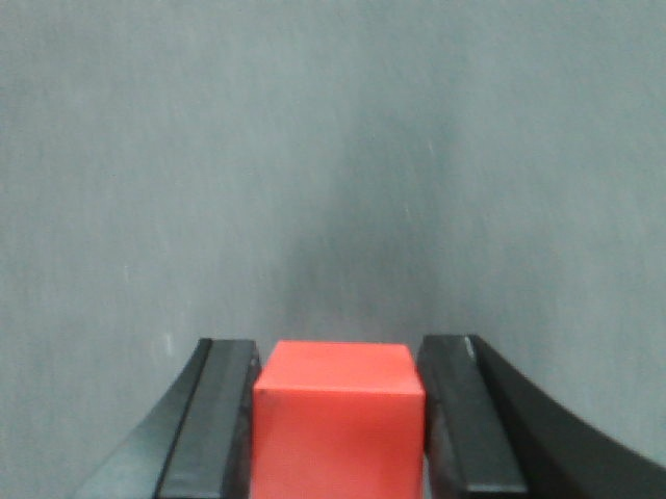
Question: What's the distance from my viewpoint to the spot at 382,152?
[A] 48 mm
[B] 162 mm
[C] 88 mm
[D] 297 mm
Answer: D

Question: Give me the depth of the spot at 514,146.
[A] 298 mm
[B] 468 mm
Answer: A

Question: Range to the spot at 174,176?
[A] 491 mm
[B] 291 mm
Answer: B

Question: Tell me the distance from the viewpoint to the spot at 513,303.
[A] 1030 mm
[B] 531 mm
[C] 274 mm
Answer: C

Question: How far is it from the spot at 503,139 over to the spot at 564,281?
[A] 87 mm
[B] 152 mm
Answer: A

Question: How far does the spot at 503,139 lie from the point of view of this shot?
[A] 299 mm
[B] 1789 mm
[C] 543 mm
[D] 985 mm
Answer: A

